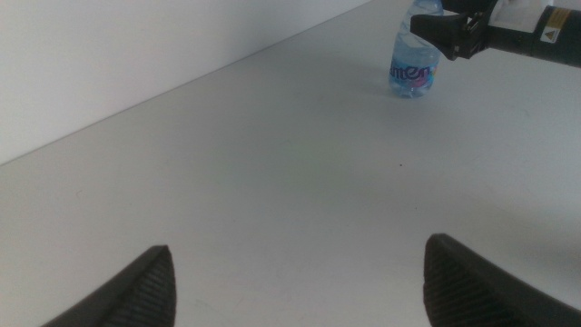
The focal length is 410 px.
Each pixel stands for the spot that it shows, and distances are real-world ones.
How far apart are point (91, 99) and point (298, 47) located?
340 millimetres

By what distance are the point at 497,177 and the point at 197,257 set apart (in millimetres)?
365

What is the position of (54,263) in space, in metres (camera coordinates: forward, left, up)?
(0.454, 0.264, -0.108)

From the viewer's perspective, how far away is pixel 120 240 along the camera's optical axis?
0.470 m

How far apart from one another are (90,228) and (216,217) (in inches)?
5.82

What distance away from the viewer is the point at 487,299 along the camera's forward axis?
0.283 ft

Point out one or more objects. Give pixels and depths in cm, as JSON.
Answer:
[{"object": "bottle", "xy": [413, 66], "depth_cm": 56.1}]

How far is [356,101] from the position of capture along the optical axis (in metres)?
0.610

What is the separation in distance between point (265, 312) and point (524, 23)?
0.398 metres

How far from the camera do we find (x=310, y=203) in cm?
48.8

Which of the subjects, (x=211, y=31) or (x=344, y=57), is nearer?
(x=211, y=31)

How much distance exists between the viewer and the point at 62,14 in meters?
0.489

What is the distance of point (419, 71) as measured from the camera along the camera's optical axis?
0.563 metres

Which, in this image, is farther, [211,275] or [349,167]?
[349,167]

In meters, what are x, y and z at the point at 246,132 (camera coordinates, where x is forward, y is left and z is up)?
(0.577, 0.068, 0.047)

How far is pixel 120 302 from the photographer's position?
8.4cm

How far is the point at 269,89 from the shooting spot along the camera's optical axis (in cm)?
64.0

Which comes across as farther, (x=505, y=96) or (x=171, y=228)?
(x=505, y=96)
